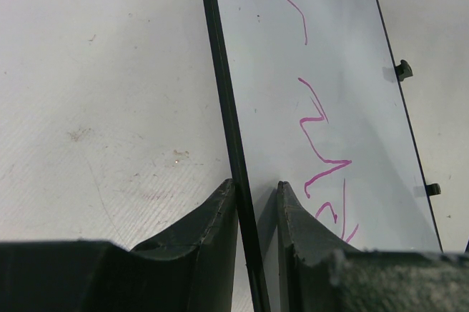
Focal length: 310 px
- Camera view: the whiteboard at pixel <323, 119> left or right of the gripper?
- Right
- What is the remaining forward travel for the fingers to reach the whiteboard at pixel <323, 119> in millimeters? Roughly is fine.
- 65 millimeters
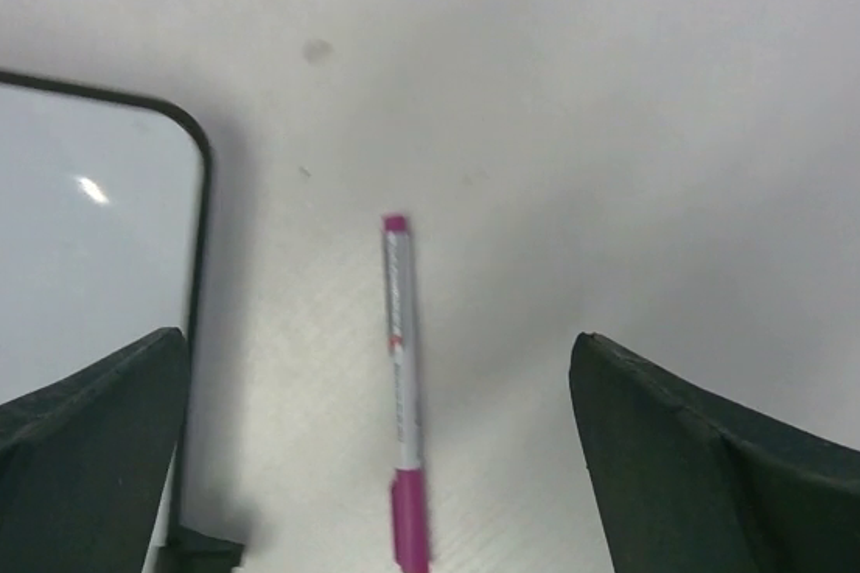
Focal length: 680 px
- Camera view: the pink cap at pixel <411, 488> left or right of the gripper?
- Right
- What is the remaining forward travel for the fingers to reach the pink cap at pixel <411, 488> in millimeters? Roughly is fine.
- 21 millimeters
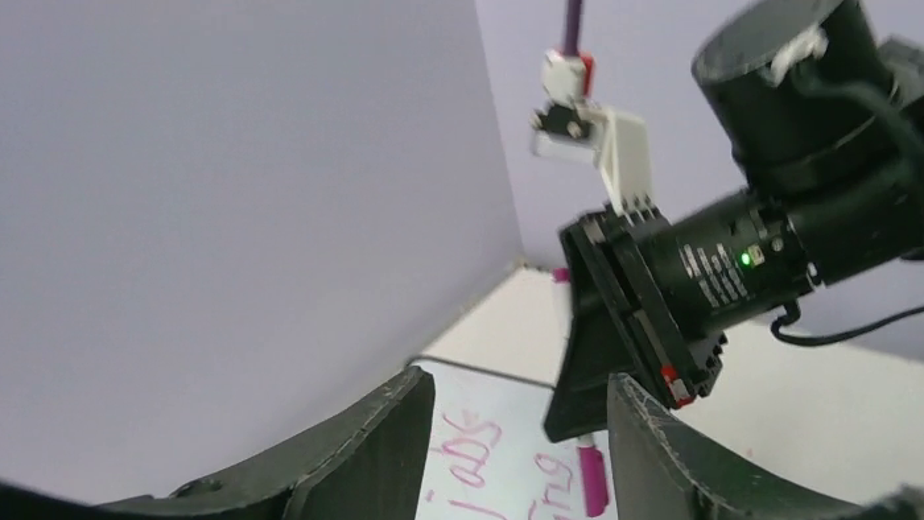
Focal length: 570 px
- Camera view: the marker at pixel <590, 458> left or right of the gripper?
- Right
- What is the remaining forward travel for the fingers to reach the marker at pixel <590, 458> in millimeters? Roughly is fine.
- 67 millimeters
